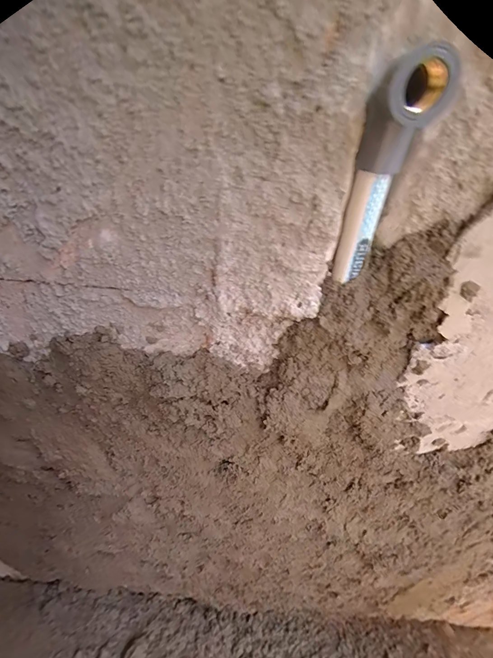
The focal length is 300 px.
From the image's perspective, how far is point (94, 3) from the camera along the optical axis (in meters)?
0.157

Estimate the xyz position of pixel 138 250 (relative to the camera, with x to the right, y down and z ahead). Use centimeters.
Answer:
(-8.4, -6.1, 23.6)

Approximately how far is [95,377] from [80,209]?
16.0cm

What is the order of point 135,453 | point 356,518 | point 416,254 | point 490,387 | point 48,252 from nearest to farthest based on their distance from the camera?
point 416,254
point 48,252
point 490,387
point 135,453
point 356,518

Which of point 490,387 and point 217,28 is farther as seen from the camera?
point 490,387

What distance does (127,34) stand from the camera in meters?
0.163

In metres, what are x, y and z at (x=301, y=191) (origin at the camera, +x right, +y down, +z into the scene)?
(0.037, -0.092, 0.203)

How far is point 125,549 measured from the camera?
0.540 meters

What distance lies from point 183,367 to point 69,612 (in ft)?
2.723

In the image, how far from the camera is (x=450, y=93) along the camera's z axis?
6.69 inches

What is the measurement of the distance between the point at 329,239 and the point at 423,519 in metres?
0.419

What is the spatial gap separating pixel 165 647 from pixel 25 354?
0.786 meters

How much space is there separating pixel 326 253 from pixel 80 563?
29.44 inches

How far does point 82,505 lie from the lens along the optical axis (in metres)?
0.458

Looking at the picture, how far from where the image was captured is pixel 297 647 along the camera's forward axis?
693 mm

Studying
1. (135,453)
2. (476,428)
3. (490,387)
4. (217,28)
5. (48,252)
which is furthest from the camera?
(135,453)

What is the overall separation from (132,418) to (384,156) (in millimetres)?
336

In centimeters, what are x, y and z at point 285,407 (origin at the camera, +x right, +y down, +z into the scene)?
(3.8, 7.8, 30.3)

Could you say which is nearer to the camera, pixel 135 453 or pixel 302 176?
pixel 302 176

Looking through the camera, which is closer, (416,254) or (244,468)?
(416,254)

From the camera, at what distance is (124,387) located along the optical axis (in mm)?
316

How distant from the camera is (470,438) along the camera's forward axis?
0.329 m

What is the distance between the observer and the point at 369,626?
727 mm
